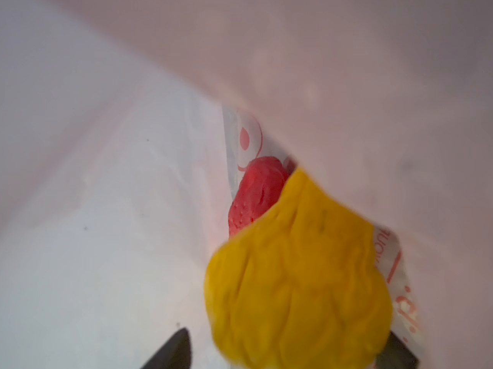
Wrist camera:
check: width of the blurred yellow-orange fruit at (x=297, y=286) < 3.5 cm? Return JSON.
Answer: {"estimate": false}
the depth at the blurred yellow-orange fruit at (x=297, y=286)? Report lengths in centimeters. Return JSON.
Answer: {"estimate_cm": 7.8}
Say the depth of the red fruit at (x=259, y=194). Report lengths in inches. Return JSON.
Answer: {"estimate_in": 6.3}
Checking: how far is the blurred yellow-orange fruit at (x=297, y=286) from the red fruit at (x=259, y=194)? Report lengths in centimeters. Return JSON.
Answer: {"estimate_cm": 8.9}
